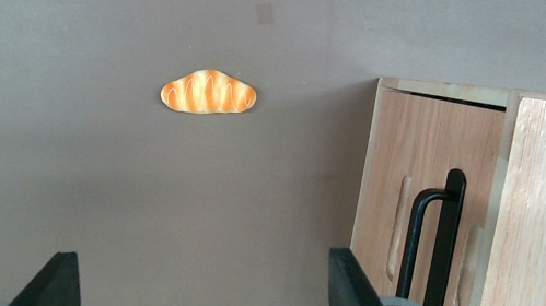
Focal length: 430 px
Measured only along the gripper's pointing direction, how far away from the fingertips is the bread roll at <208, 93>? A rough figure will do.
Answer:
44 cm.
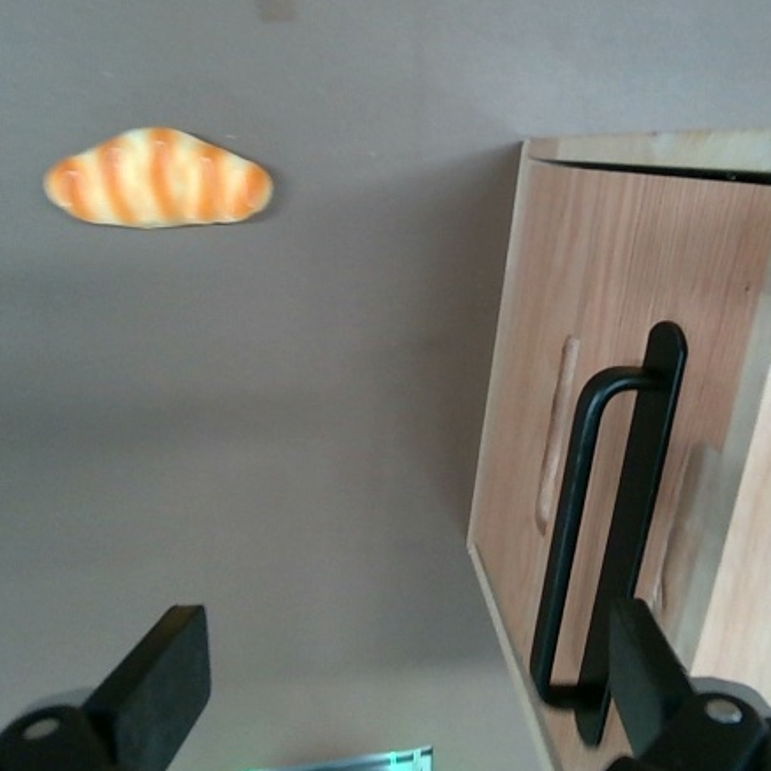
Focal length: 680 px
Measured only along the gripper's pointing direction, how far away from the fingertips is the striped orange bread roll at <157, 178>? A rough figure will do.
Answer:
29 cm.
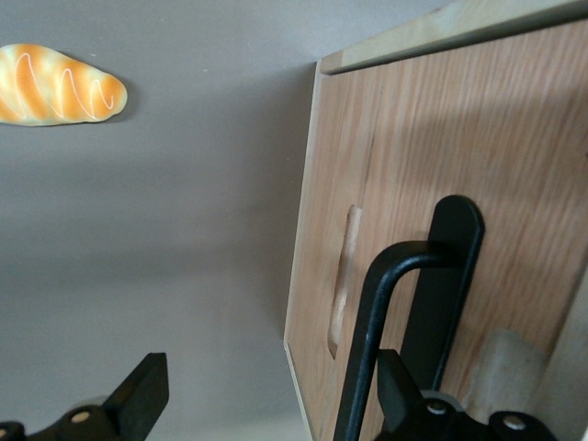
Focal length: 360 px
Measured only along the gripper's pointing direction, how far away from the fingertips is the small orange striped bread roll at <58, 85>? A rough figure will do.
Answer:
15 cm.
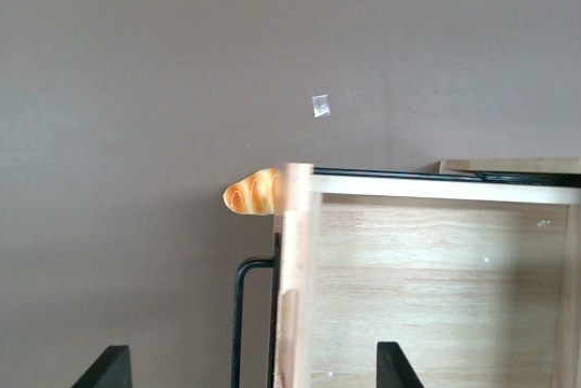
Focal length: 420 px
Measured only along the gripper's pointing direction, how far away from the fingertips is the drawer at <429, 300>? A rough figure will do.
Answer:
23 cm.
